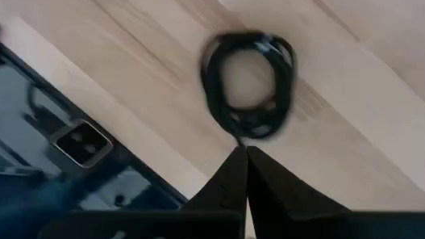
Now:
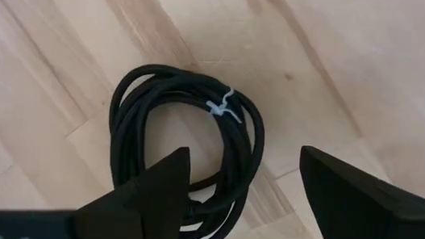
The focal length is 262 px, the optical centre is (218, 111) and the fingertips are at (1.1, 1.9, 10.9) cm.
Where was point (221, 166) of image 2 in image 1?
[273, 85]
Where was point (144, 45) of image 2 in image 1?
[206, 23]
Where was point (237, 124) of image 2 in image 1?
[278, 55]
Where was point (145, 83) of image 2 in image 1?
[217, 48]
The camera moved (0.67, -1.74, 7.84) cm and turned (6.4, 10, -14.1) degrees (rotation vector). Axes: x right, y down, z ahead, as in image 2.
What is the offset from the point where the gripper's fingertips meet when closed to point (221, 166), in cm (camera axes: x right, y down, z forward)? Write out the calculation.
Match in image 1: (273, 85)
Lens distortion: small
With the camera's turn undone = (273, 85) rotated by (-6.4, -10, 14.1) degrees = (228, 123)
Parallax in y = 123 - 166 = -43 px
Pixels from centre = 123 - 111 = 12 px
Depth = (focal length * move down - pixels from centre * move ahead) / parallax = (262 * (-1.74) - 12 * 7.84) / (-43) = (-455.88 - 94.08) / (-43) = -549.96 / (-43) = 12.8 cm
Right of the camera = (x - centre x) * depth / focal length = (221 - 218) * 12.8 / 262 = 0.1 cm
Down from the camera = (y - centre y) * depth / focal length = (166 - 111) * 12.8 / 262 = 2.7 cm
From the fingertips = (right, down, depth) - fingertips = (0.1, 2.7, 12.8) - (1.1, 1.9, 10.9) = (-1.0, 0.8, 1.9) cm
Is that point where the fingertips would close? maybe
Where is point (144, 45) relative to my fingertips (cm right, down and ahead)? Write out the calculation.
Match in image 1: (206, 23)
Lens distortion: small
With the camera's turn undone = (206, 23) rotated by (-6.4, -10, 14.1) degrees = (179, 47)
Parallax in x = 179 - 144 = 35 px
Pixels from centre = 179 - 218 = -39 px
Depth = (focal length * move right - pixels from centre * move ahead) / parallax = (262 * 0.67 - (-39) * 7.84) / 35 = (175.54 - (-305.76)) / 35 = 481.3 / 35 = 13.8 cm
Right of the camera = (x - centre x) * depth / focal length = (144 - 218) * 13.8 / 262 = -3.9 cm
Down from the camera = (y - centre y) * depth / focal length = (45 - 111) * 13.8 / 262 = -3.5 cm
From the fingertips = (right, down, depth) - fingertips = (-3.9, -3.5, 13.8) - (1.1, 1.9, 10.9) = (-5.0, -5.4, 2.9) cm
Is that point where the fingertips would close? no
